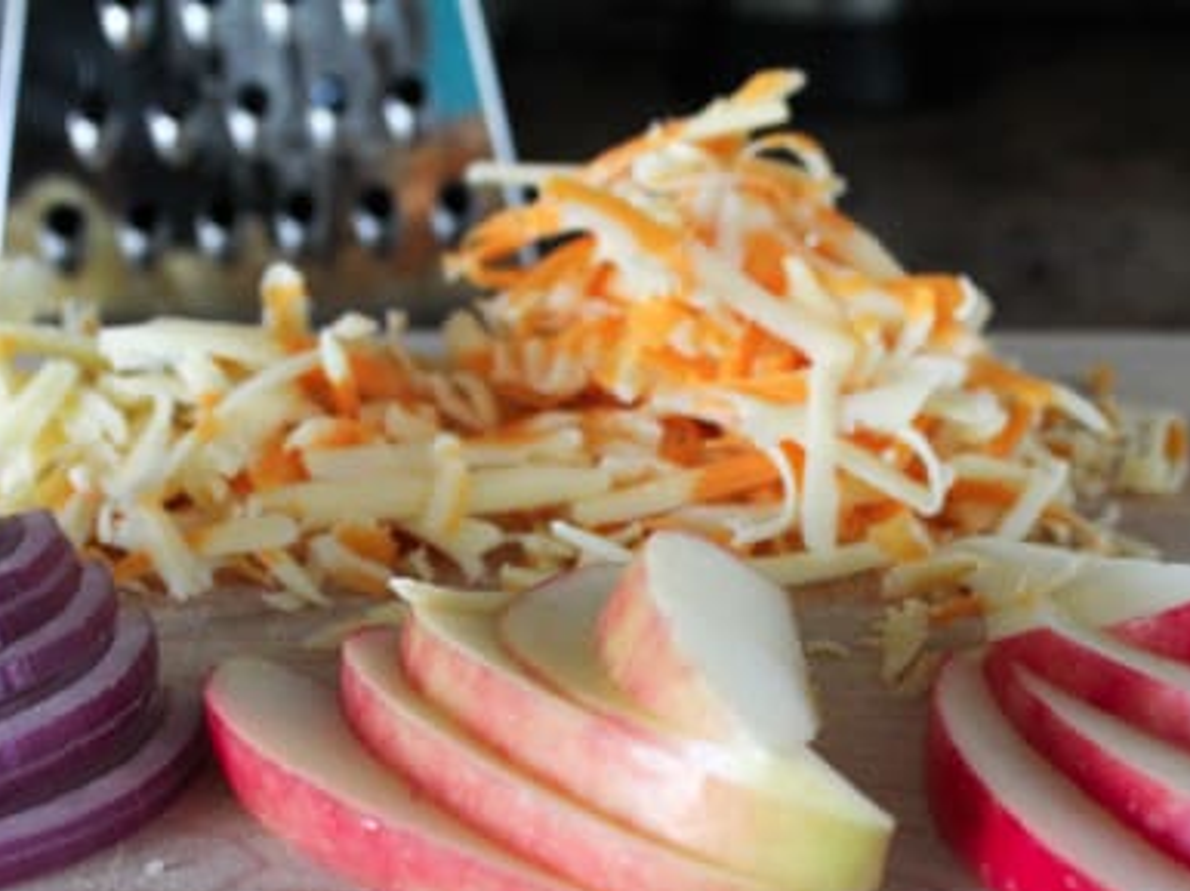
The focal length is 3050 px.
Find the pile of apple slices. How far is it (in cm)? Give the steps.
Position in the image: (565, 756)
Edge pixels: (214, 732), (892, 824)
Size in the image = √((892 - 214)² + (824 - 732)²) = 684 px
Physical size ≈ 9.1 cm
Distance from the camera = focal length · physical size / size in the image = 3050 · 9.1 / 684 = 40.6 cm
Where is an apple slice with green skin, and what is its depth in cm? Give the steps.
Position in the image: (633, 747)
Edge pixels: (399, 587), (880, 883)
Size in the image = √((880 - 399)² + (883 - 587)²) = 565 px
Physical size ≈ 7.4 cm
Distance from the camera = focal length · physical size / size in the image = 3050 · 7.4 / 565 = 39.9 cm
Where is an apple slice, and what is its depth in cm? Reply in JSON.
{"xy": [550, 815], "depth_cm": 40.0}
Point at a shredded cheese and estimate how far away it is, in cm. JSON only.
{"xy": [522, 393], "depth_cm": 53.7}
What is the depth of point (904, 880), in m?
0.419
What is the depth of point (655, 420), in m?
0.519
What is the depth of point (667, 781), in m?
0.395
